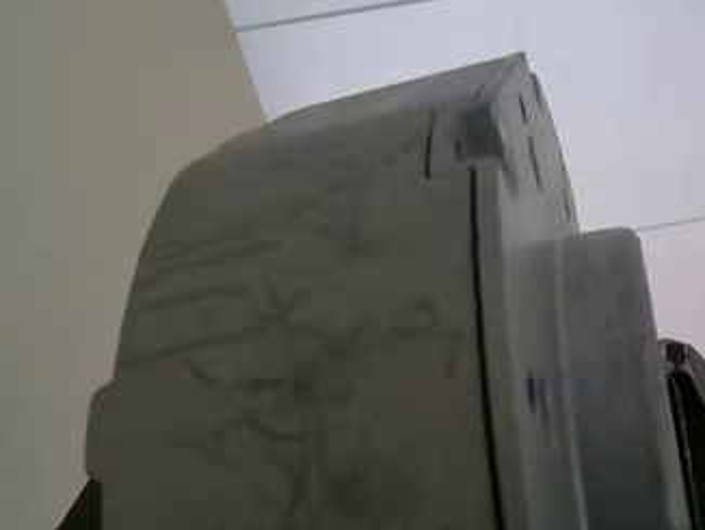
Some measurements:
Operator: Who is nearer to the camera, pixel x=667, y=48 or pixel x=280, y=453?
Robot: Closer: pixel x=280, y=453
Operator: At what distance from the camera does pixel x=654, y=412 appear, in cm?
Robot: I'd say 6.7 cm.
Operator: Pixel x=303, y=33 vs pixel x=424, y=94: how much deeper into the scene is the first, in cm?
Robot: I'd say 55.9 cm.
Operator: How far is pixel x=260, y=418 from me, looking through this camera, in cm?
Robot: 6.4 cm or so.
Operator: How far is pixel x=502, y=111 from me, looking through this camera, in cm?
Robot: I'd estimate 6.9 cm.
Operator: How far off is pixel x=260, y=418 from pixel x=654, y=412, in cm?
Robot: Around 3.2 cm.
